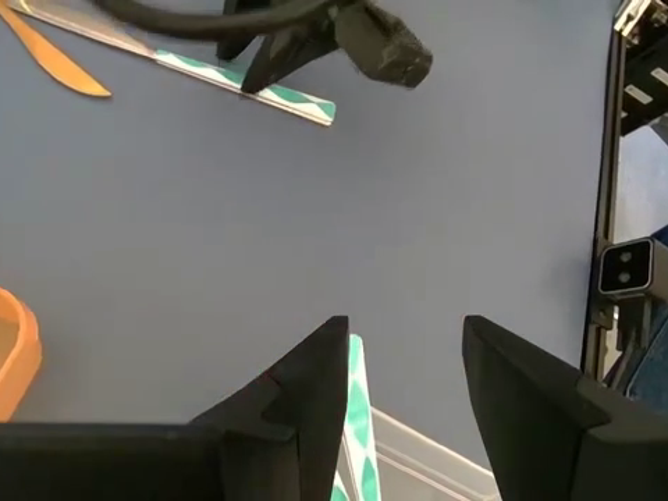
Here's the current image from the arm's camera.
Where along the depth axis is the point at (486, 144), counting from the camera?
0.37 m

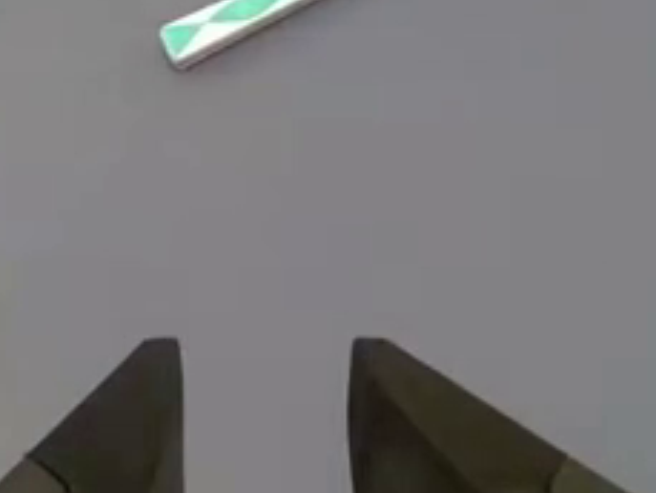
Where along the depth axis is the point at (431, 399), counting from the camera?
0.09 m

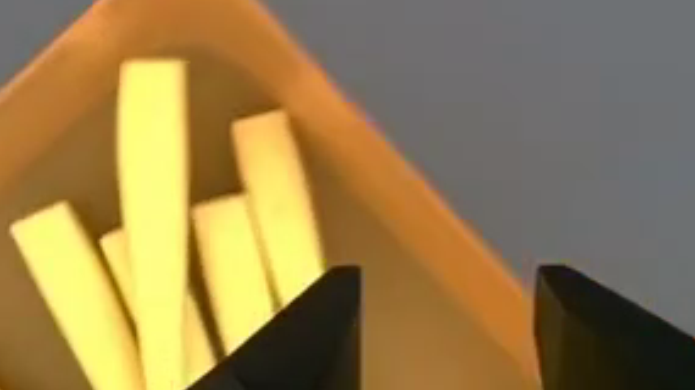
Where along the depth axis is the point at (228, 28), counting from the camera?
0.25 m

